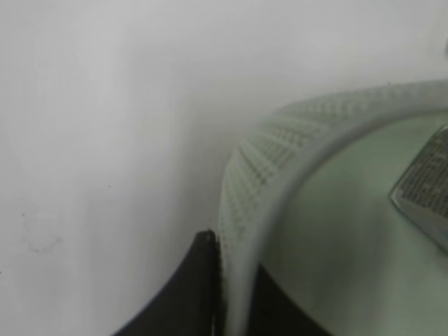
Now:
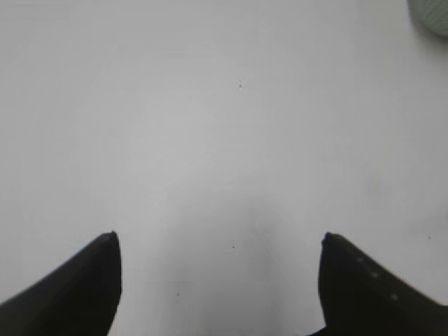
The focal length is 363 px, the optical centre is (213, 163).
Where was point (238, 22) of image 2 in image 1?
out of view
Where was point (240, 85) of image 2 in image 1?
out of view
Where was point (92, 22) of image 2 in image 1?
out of view
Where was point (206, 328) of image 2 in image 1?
out of view
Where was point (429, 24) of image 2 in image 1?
out of view
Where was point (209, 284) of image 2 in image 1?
out of view
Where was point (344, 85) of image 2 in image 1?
out of view
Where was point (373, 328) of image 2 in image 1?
on the gripper
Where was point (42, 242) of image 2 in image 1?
out of view
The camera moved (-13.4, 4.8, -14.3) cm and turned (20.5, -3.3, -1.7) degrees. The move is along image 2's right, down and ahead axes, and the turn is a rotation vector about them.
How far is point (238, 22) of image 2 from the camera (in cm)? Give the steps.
Same point in image 1: out of view, so can't triangulate
Depth by eye: about 34.4 cm
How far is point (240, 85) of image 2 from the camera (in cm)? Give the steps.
Same point in image 1: out of view, so can't triangulate
Depth by eye: about 33.5 cm
